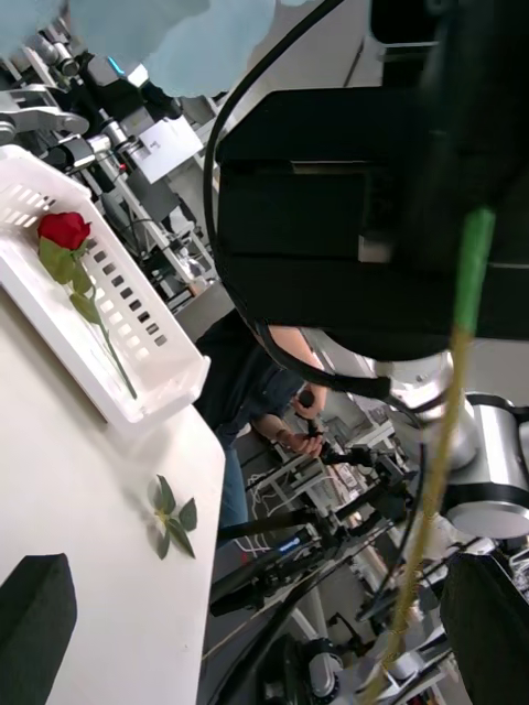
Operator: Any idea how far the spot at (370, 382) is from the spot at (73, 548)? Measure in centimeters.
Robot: ~30.4cm
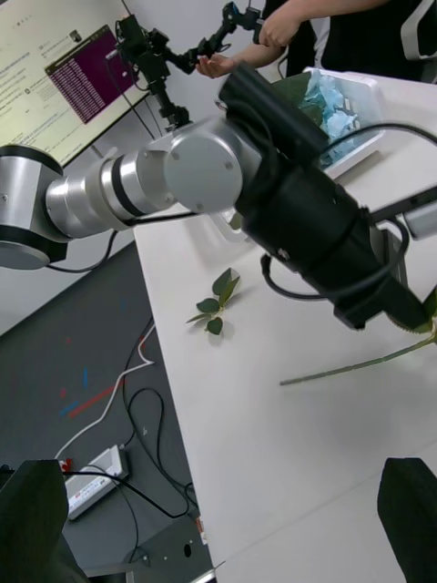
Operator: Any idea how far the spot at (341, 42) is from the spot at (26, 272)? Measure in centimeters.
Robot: ~235.5cm
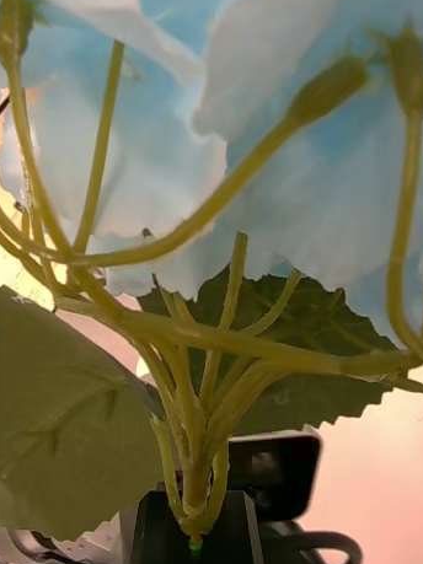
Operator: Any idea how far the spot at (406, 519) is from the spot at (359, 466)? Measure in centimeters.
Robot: ~6.5cm
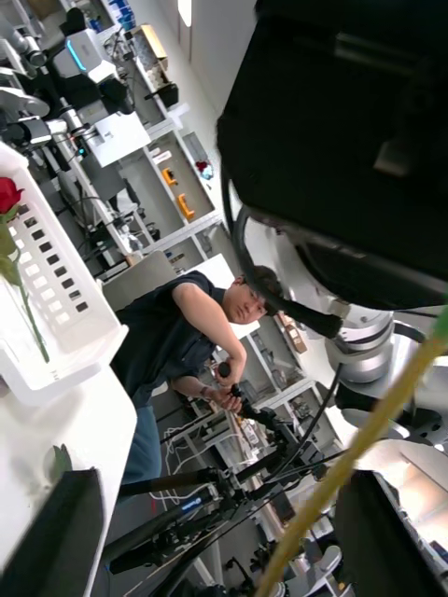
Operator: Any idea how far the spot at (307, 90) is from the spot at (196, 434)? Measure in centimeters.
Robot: ~456.8cm
